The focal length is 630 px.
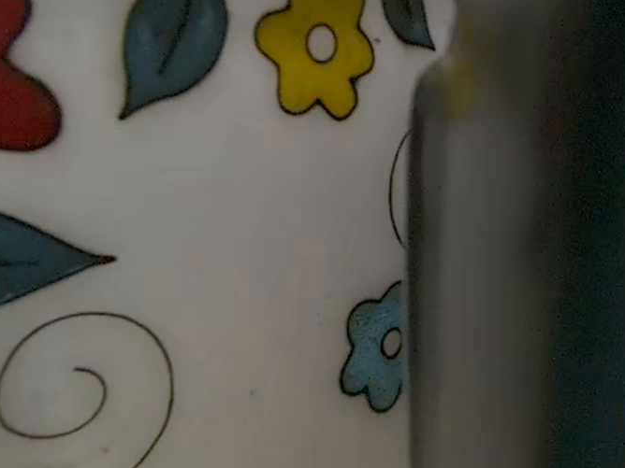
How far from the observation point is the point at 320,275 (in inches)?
6.63

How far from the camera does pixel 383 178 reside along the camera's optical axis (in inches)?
6.92

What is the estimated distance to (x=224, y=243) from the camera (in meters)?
0.154

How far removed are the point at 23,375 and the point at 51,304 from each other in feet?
0.042

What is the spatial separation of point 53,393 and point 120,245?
0.029 metres

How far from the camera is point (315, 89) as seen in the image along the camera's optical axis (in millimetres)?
162

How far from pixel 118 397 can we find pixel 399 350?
0.076 meters

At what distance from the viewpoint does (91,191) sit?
0.138 metres

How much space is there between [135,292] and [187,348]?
1.7cm

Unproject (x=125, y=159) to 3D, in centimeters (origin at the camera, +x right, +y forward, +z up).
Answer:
(-3.6, 14.1, 1.4)

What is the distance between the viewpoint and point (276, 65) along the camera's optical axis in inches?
6.14

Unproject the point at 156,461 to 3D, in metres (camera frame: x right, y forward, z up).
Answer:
(-0.032, 0.150, -0.047)

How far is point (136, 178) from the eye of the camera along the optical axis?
142mm

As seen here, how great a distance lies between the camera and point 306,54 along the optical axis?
0.526ft

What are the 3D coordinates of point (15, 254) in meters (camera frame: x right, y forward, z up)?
(-0.052, 0.133, -0.004)

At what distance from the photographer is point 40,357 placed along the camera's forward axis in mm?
137
